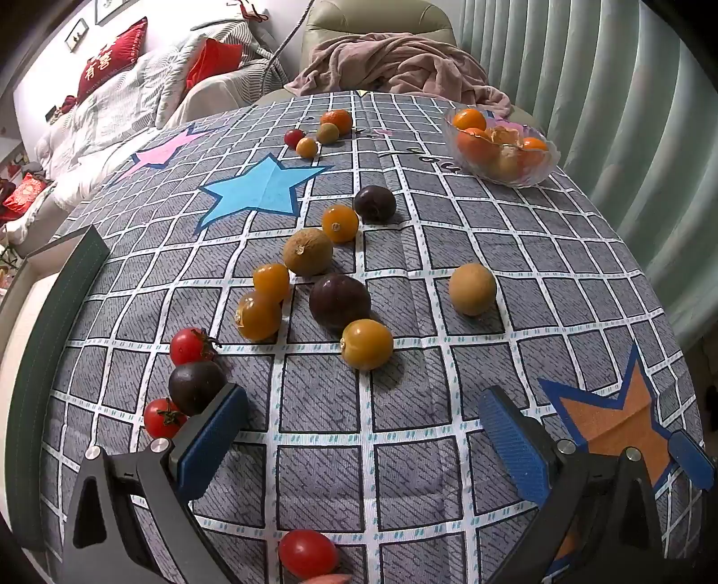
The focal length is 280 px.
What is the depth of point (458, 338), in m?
0.128
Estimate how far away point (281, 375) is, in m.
0.117
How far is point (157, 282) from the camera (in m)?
0.149
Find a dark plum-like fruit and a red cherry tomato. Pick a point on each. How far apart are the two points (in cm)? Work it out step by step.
Dark plum-like fruit: at (340, 298), depth: about 11.7 cm
Red cherry tomato: at (163, 418), depth: about 8.8 cm
Difference in the image plane: about 9.1 cm
Depth difference = 11.7 - 8.8 = 2.9 cm
Total distance = sqrt(difference in the image plane^2 + depth difference^2) = sqrt(9.1^2 + 2.9^2) = 9.6 cm
